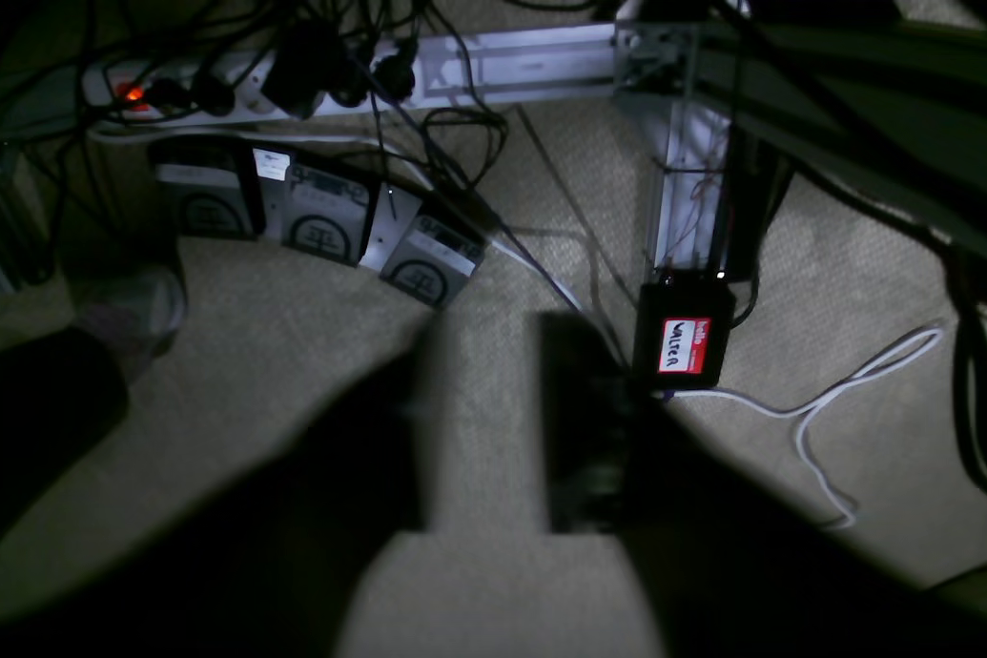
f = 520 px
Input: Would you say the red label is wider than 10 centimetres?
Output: Nope.
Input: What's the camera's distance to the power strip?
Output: About 45.4 centimetres from the camera.
